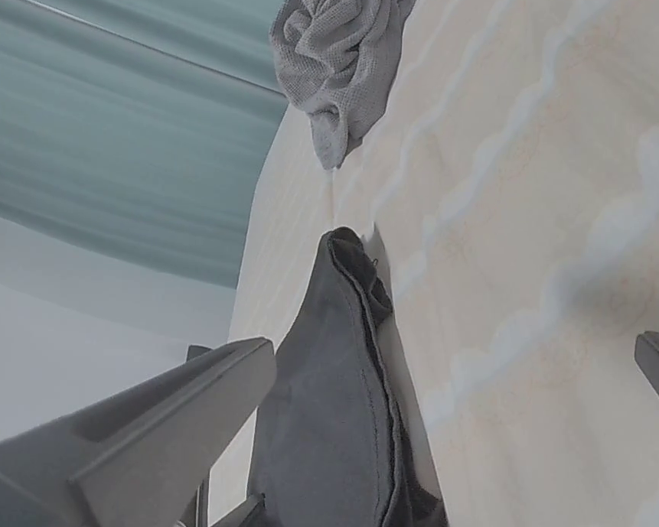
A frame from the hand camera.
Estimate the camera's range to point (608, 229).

approximately 101 millimetres

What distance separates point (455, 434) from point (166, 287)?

approximately 2860 millimetres

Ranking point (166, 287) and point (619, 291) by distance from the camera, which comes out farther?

point (166, 287)

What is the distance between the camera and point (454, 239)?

approximately 185 millimetres

